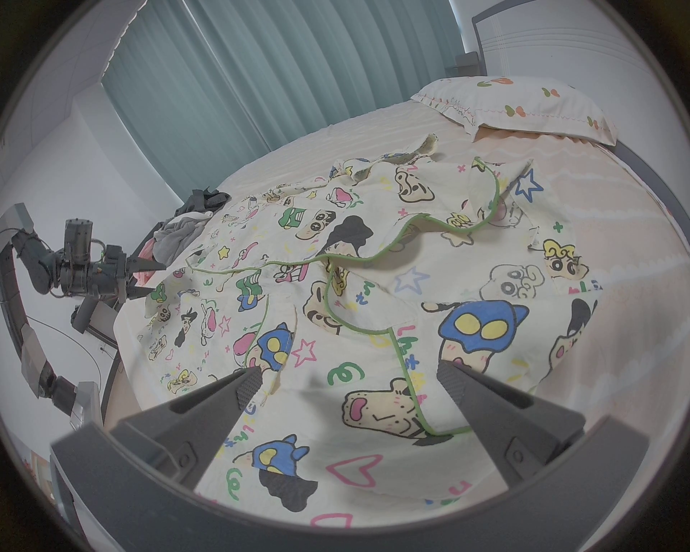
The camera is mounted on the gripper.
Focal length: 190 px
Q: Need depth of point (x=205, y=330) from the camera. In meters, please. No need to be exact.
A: 0.19 m
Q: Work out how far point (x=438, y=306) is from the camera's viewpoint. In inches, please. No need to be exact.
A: 4 in
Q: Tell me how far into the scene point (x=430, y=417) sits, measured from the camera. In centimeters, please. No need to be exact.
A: 7 cm
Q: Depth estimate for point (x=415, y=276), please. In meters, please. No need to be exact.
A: 0.12 m
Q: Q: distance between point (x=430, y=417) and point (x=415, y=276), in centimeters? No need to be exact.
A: 9 cm
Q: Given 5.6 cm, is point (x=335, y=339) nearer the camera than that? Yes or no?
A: no
